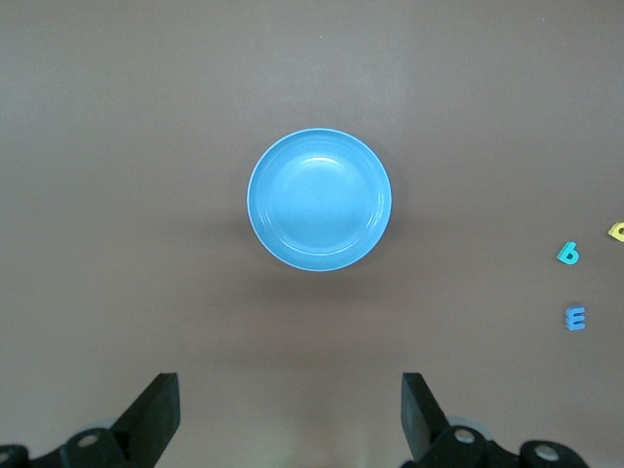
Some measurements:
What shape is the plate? The plate is round.
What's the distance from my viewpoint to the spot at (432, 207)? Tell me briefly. It's roughly 54.1 centimetres from the lens.
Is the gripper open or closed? Open
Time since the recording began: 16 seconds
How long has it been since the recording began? 16 seconds
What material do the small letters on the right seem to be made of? Plastic, by the look of them
